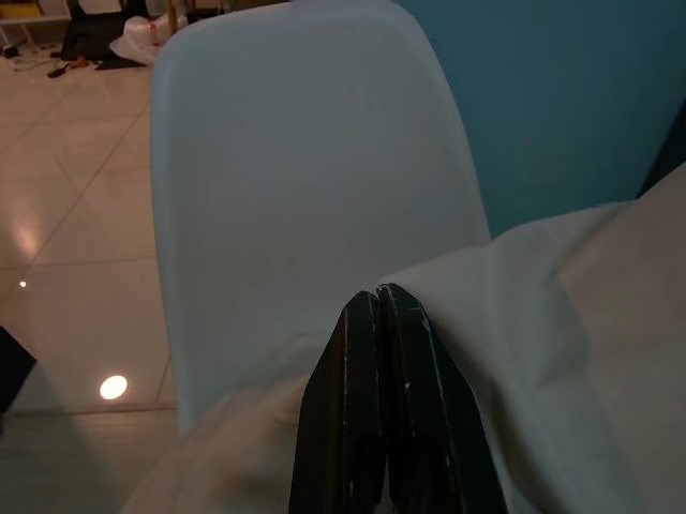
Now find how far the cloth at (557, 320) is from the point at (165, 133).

0.359 metres.

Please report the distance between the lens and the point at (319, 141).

0.414 metres.

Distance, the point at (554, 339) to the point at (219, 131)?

0.353 metres.

